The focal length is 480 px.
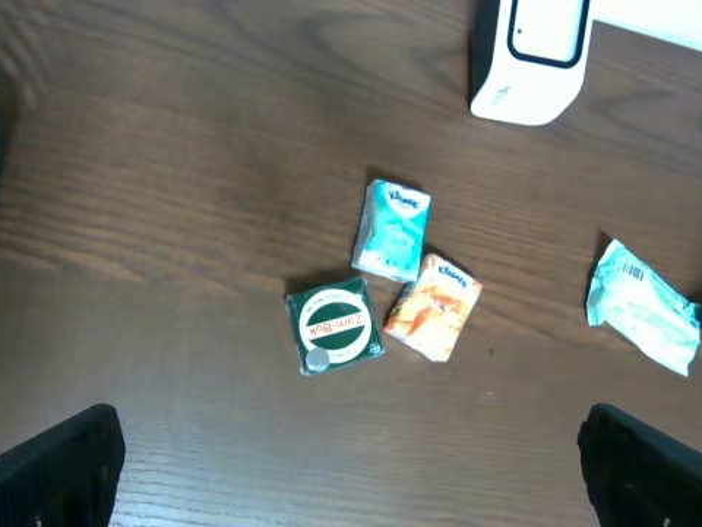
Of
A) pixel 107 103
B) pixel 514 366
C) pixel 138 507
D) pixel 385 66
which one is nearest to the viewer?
pixel 138 507

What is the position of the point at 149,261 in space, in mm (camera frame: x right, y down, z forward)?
(-155, -2, 364)

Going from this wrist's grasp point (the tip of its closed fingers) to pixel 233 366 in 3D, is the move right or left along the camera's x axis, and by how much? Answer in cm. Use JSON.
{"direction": "left", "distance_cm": 8.9}

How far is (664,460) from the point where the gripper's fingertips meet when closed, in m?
0.054

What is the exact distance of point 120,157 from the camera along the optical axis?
14.70 inches

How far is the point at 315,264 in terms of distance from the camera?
0.392 m

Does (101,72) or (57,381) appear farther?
(101,72)

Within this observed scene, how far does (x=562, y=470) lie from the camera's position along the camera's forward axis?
0.407 metres

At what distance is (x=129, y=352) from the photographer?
34.8 cm

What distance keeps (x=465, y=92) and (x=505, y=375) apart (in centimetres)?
26.7

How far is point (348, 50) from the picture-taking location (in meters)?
0.438

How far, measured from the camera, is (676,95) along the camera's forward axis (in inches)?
20.53

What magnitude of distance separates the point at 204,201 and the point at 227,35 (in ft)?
0.502

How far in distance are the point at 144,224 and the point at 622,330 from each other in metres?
0.428

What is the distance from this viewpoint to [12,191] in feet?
1.150

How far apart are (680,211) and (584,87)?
164 millimetres

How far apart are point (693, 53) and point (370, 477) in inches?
22.88

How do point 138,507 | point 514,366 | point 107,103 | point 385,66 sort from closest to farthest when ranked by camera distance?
point 138,507
point 107,103
point 514,366
point 385,66

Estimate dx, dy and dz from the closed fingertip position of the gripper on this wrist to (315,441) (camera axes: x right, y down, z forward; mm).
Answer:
(-26, 103, 271)

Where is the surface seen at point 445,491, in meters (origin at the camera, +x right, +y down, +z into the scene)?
(0.076, 0.183, 0.381)

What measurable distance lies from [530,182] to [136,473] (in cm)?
41.4

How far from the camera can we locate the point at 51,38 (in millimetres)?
379

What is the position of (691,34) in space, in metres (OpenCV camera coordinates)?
(0.379, -0.256, 0.527)

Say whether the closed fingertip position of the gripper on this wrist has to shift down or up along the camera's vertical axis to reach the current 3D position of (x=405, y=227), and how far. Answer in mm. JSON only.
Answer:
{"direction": "up", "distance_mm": 63}

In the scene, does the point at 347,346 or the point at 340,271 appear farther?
the point at 340,271

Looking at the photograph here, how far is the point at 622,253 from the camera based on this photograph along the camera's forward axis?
449 mm

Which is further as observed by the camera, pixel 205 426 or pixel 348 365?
pixel 348 365
